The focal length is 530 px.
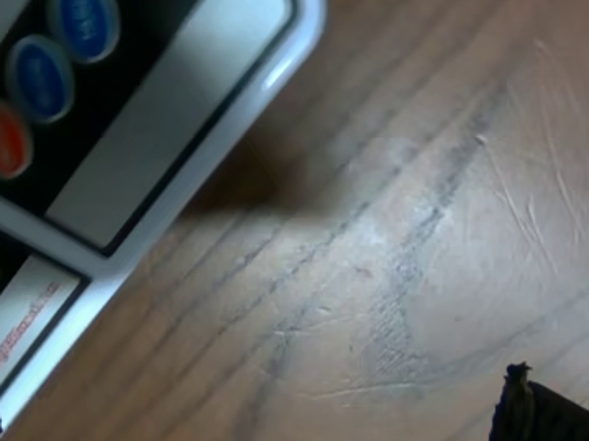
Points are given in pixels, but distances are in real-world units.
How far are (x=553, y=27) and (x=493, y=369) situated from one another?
0.099 m

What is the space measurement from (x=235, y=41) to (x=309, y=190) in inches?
1.76

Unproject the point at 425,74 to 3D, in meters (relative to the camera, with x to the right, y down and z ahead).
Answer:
(0.031, -0.035, 0.131)

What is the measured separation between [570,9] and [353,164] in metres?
0.063

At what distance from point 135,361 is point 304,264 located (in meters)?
0.053

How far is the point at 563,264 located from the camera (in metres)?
0.160

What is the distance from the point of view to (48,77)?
3.74 inches

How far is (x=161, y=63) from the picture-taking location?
0.100 meters

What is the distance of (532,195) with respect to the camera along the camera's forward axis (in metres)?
0.149

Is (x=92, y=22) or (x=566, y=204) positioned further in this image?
(x=566, y=204)

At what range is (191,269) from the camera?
5.35 inches

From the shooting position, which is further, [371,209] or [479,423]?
[479,423]

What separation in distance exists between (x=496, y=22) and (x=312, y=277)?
0.252 feet

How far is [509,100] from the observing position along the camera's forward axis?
0.138 metres

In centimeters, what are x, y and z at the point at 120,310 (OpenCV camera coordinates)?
(-4.6, 2.4, 13.6)

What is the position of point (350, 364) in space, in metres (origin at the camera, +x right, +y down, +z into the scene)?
(0.016, 0.042, 0.157)

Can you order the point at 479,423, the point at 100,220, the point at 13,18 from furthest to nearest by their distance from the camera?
the point at 479,423, the point at 100,220, the point at 13,18

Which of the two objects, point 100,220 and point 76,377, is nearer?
point 100,220

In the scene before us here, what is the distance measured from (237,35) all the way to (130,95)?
24 millimetres

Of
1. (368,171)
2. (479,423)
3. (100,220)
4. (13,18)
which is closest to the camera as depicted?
(13,18)

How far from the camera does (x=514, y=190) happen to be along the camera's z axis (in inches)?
5.80

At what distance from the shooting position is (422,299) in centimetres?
15.4

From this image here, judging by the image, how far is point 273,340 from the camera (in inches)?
5.86
